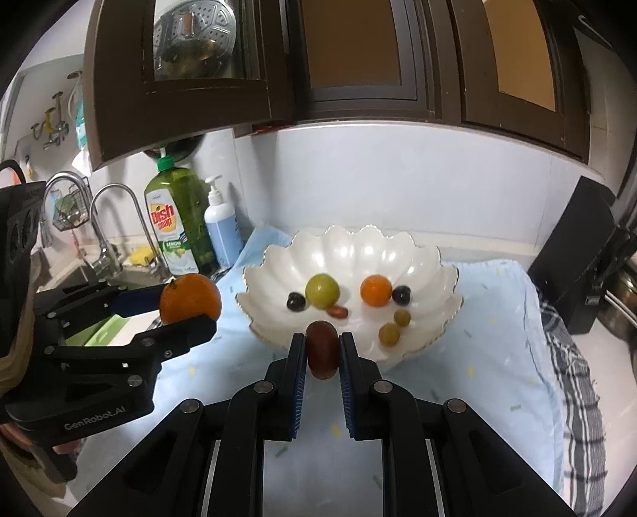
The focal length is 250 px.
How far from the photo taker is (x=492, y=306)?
1.013 ft

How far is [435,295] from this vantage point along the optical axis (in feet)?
0.976

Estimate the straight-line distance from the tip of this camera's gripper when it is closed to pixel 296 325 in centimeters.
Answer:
19.7

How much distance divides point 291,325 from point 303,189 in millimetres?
239

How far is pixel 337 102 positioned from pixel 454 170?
0.945 ft

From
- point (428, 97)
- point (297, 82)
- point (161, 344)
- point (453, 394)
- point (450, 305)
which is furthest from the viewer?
point (297, 82)

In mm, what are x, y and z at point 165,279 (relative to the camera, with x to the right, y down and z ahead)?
(-368, 13, 493)

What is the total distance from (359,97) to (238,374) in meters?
0.548

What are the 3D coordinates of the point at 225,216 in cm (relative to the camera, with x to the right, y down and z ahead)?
(-17.5, -10.4, 41.1)

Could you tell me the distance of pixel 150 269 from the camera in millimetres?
531

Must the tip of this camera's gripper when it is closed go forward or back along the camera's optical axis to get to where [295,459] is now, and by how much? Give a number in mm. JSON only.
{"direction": "forward", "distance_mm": 50}

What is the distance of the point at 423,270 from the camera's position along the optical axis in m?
0.342

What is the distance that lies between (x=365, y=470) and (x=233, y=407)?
0.182 metres

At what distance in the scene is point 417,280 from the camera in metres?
0.343

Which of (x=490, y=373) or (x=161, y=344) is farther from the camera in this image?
(x=490, y=373)

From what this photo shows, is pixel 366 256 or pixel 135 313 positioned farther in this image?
pixel 366 256

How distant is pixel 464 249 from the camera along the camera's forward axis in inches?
15.57

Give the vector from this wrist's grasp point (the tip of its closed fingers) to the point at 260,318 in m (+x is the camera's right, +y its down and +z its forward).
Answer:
(-0.074, 0.016, 0.152)

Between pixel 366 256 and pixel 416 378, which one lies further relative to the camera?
pixel 366 256

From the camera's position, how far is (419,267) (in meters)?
0.349

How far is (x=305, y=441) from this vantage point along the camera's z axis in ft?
0.640

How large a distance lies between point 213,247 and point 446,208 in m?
0.438

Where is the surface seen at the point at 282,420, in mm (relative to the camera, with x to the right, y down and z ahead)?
(-12, 44, 63)

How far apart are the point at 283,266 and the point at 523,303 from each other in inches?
15.66

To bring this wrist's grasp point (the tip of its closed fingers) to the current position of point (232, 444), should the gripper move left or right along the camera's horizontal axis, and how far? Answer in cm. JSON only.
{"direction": "left", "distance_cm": 2.4}

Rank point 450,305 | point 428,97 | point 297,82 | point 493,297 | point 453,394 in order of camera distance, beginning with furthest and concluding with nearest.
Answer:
point 297,82 > point 428,97 > point 493,297 > point 450,305 > point 453,394

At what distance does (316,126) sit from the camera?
349 mm
